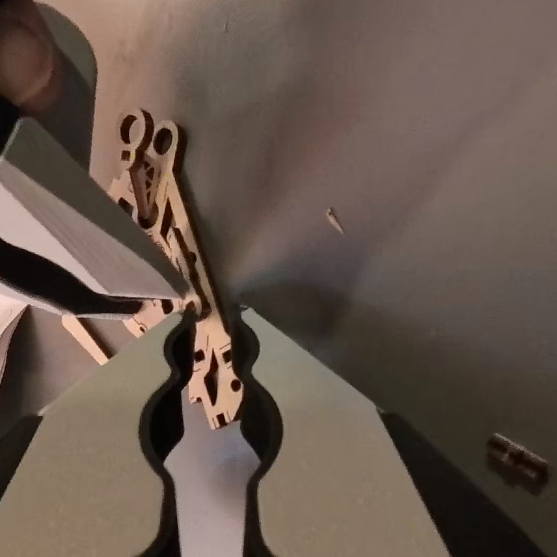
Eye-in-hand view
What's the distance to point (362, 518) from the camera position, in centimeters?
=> 7.2 cm
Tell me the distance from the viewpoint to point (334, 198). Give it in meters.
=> 0.144 m
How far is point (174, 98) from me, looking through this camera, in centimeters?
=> 17.7 cm
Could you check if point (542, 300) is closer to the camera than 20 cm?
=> yes
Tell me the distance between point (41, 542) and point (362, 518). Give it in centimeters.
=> 4.5 cm
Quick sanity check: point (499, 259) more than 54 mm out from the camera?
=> yes
